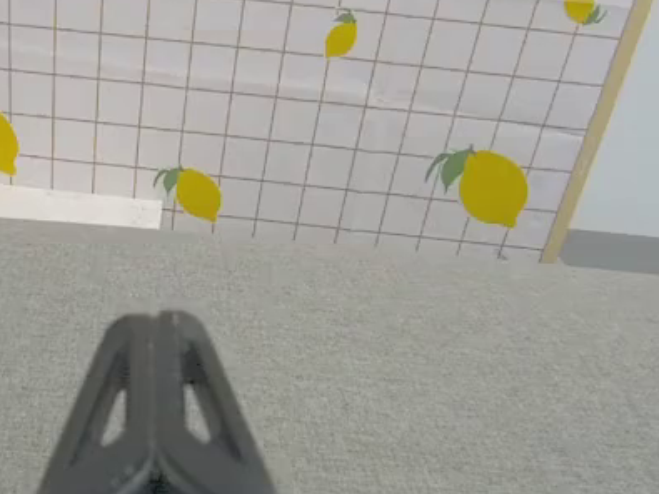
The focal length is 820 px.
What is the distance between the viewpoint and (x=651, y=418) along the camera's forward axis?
363 millimetres

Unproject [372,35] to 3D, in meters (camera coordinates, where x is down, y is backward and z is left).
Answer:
(-0.222, -0.898, -0.039)

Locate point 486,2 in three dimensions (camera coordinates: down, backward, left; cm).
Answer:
(-24.9, -90.0, -15.1)

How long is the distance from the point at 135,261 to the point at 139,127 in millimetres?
536

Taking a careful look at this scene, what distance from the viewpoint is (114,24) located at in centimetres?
84.8

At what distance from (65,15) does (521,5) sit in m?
0.47

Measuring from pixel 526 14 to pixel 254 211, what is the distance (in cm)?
34.9

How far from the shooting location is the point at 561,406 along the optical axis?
1.167ft

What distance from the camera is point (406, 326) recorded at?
1.286ft

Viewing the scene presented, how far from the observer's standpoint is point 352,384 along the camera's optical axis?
33.9 centimetres

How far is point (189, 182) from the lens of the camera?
3.114ft

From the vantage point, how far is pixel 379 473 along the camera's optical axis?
0.30 metres

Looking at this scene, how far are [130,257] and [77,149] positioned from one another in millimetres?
549

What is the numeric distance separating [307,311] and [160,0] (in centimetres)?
56.6

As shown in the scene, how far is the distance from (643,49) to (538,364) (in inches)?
33.91

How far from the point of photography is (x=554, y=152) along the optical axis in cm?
99.2

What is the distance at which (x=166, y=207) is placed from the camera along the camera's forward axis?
961 mm

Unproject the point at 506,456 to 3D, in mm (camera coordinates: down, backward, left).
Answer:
(77, -320, -62)
